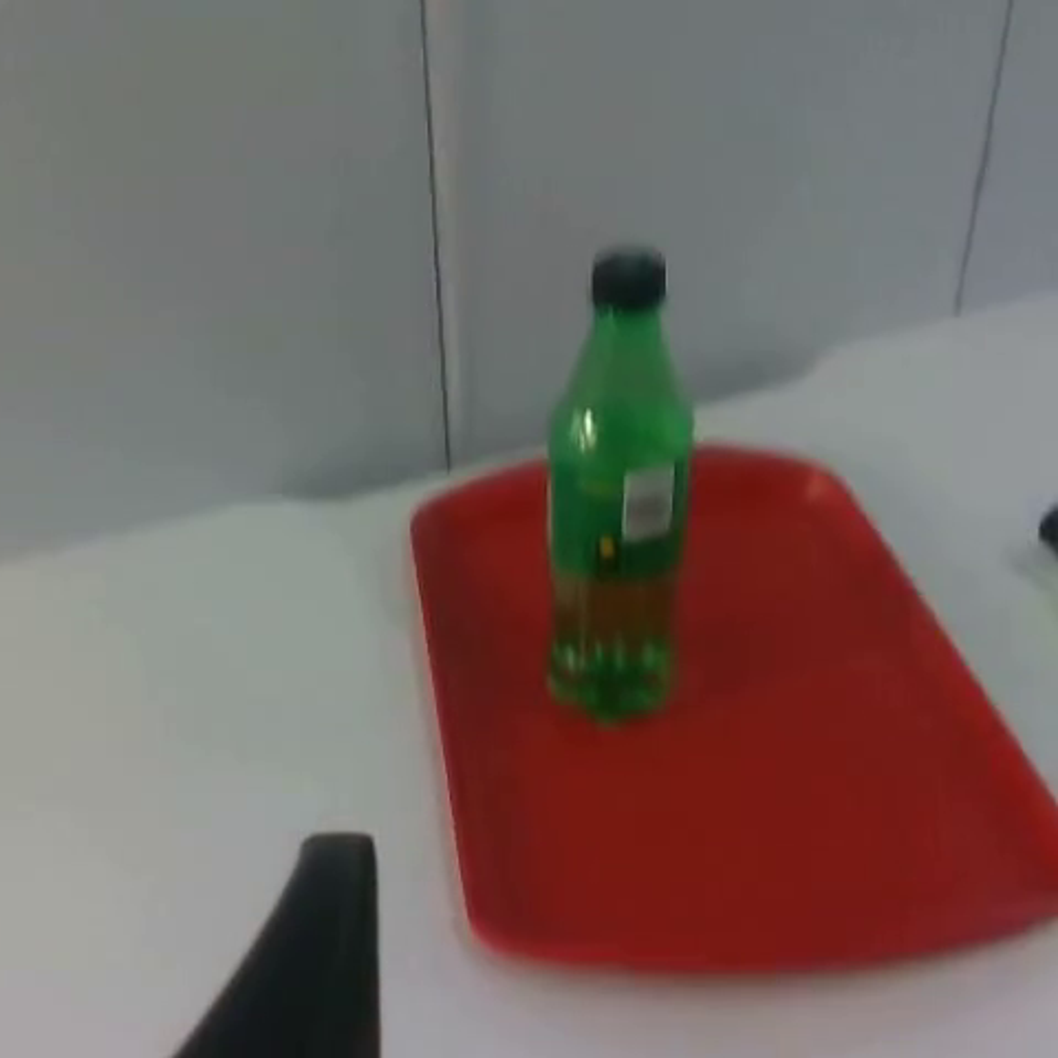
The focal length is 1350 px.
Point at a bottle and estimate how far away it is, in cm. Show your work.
Position in the image: (624, 419)
Edge pixels: (549, 484), (686, 484)
Size in the image = 686 - 549 = 137 px
Real size: about 5.8 cm
Depth = focal length * real size / size in the image = 1350 * 5.8 / 137 = 57.2 cm
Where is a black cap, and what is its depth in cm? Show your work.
Position in the image: (629, 274)
Edge pixels: (591, 278), (664, 278)
Size in the image = 664 - 591 = 73 px
Real size: about 2.9 cm
Depth = focal length * real size / size in the image = 1350 * 2.9 / 73 = 53.6 cm
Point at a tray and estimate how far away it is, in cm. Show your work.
Position in the image: (829, 803)
Edge pixels: (444, 751), (970, 674)
Size in the image = sqrt((970 - 444)^2 + (751 - 674)^2) = 532 px
Real size: about 25.7 cm
Depth = focal length * real size / size in the image = 1350 * 25.7 / 532 = 65.2 cm
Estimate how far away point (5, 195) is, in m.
0.69
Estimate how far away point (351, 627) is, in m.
0.73
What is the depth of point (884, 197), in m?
0.91
